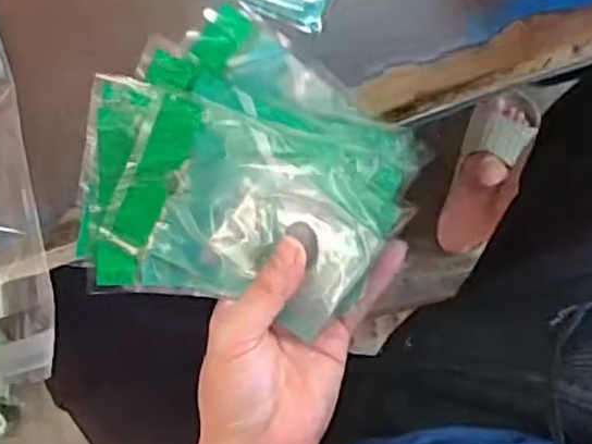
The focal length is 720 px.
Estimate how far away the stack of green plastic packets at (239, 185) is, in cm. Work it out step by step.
Edge pixels: (85, 133), (406, 212)
Real size ≈ 18.0 cm
Size in the image = √((406 - 85)² + (212 - 133)²) = 331 px
Depth = focal length · real size / size in the image = 720 · 18.0 / 331 = 39.2 cm
